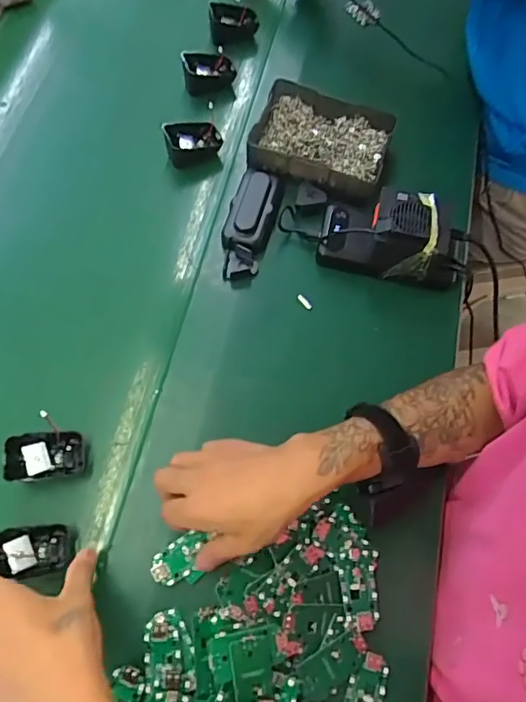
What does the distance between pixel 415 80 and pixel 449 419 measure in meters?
0.535

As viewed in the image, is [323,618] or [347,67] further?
[347,67]

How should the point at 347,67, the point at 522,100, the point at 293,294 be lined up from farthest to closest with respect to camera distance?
1. the point at 347,67
2. the point at 522,100
3. the point at 293,294

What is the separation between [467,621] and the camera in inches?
15.78

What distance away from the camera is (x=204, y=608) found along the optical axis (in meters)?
0.445

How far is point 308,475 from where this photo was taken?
395mm

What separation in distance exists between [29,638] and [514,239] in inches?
31.92

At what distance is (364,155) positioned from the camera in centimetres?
61.9

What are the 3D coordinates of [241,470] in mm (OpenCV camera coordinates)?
(-17, 95, 409)

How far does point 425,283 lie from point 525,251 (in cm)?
37.3

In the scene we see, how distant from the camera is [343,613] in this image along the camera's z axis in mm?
444

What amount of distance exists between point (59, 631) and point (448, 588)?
0.324 m

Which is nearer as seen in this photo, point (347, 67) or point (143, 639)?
point (143, 639)

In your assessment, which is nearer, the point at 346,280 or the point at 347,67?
the point at 346,280

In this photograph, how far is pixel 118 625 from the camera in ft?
1.457

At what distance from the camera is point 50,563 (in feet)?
1.490

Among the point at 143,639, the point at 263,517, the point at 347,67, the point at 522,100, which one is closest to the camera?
the point at 263,517

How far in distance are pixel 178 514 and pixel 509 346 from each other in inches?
12.09

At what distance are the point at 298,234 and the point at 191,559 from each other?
36.3 cm

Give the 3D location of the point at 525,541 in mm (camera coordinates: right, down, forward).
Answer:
(179, 130, 348)

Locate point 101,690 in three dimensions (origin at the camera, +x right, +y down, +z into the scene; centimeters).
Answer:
(-10.5, 22.0, 33.2)

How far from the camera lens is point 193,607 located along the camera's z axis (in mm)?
447

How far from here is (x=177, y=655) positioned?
42.9 cm
